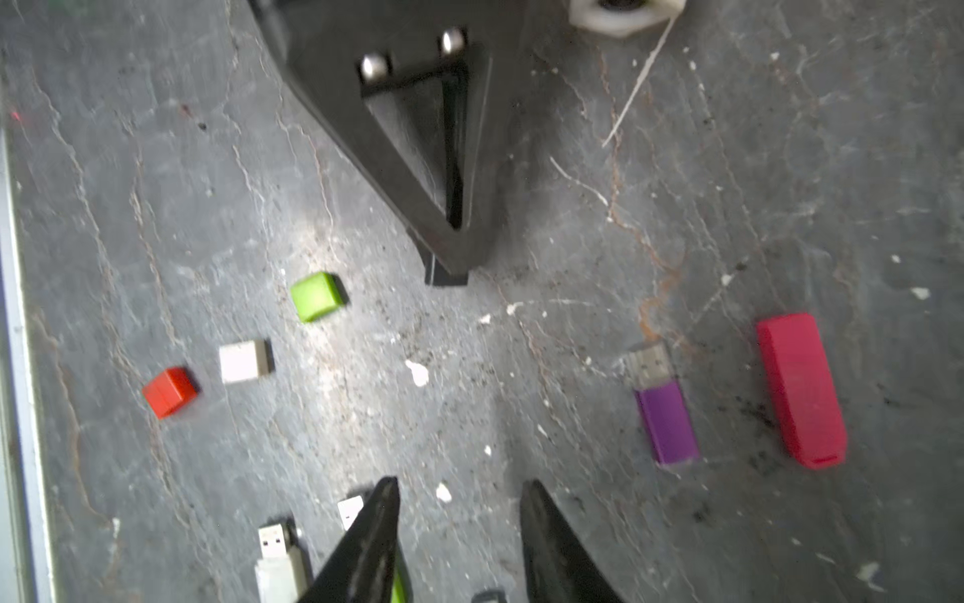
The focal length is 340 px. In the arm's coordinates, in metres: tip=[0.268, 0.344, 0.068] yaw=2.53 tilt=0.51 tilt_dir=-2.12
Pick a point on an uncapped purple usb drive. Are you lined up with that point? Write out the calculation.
Uncapped purple usb drive: pixel (664, 413)
Where the gripper would land: (473, 428)
Gap right in the picture ≈ 0.081 m
Gap up in the picture ≈ 0.010 m
Picture right, in the arm's axes = (cos(yaw), sin(yaw)) = (cos(2.53), sin(2.53)) = (-0.819, 0.574)
Picture up, in the arm's axes = (-sin(yaw), cos(yaw)) = (-0.574, -0.819)
Move = gap right × picture right + gap up × picture up = 0.081 × (-0.819, 0.574) + 0.010 × (-0.574, -0.819) = (-0.072, 0.038) m
New position = tip + move = (0.268, 0.344) + (-0.072, 0.038) = (0.196, 0.382) m
Length of the move = √((-0.072)² + 0.038²) = 0.081 m
Lined up (within 0.02 m)? 0.081 ≥ 0.02, so no
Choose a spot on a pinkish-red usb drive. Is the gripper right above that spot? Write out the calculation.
Pinkish-red usb drive: pixel (802, 388)
Where the gripper would land: (473, 428)
Gap right in the picture ≈ 0.135 m
Gap up in the picture ≈ 0.021 m
Picture right, in the arm's axes = (cos(yaw), sin(yaw)) = (cos(2.53), sin(2.53)) = (-0.819, 0.574)
Picture up, in the arm's axes = (-sin(yaw), cos(yaw)) = (-0.574, -0.819)
Move = gap right × picture right + gap up × picture up = 0.135 × (-0.819, 0.574) + 0.021 × (-0.574, -0.819) = (-0.123, 0.060) m
New position = tip + move = (0.268, 0.344) + (-0.123, 0.060) = (0.145, 0.404) m
Length of the move = √((-0.123)² + 0.060²) = 0.137 m
Lined up (within 0.02 m)? 0.137 ≥ 0.02, so no
